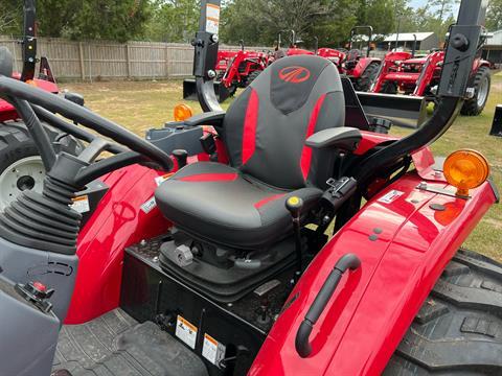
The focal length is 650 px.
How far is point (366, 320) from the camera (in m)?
1.461
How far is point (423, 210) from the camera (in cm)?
169.6
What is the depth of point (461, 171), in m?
1.715
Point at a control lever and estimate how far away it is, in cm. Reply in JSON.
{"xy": [295, 216], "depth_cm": 165.9}
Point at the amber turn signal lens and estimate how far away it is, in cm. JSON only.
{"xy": [465, 170], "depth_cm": 170.6}
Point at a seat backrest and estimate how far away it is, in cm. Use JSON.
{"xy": [286, 122], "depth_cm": 213.4}
